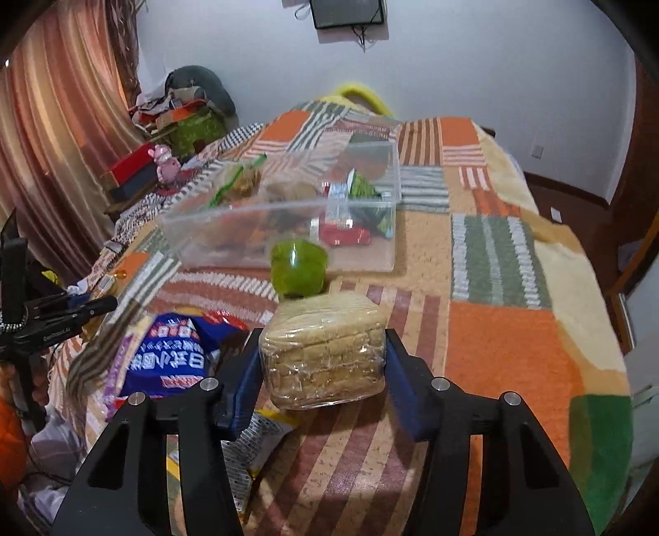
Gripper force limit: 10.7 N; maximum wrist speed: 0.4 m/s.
Is the camera more than 10 centimetres away from the spot near (298,274)? Return a boolean.
Answer:
True
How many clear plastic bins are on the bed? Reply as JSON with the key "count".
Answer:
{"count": 1}
The blue snack bag near (164,359) is how far from the bed near (510,342)?
Answer:
23.3 centimetres
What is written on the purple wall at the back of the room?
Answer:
The wall is white and has no writing.
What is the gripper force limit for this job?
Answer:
10.7 N
Depth reading at the spot at pixel (191,75)?
Answer:
119.2 centimetres
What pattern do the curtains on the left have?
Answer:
Vertical stripes
What distance is the bed near (510,342) from the camera at?
Answer:
14.3 centimetres
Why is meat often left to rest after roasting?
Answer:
Resting lets the juices settle back through the meat so fewer run out when it is cut.
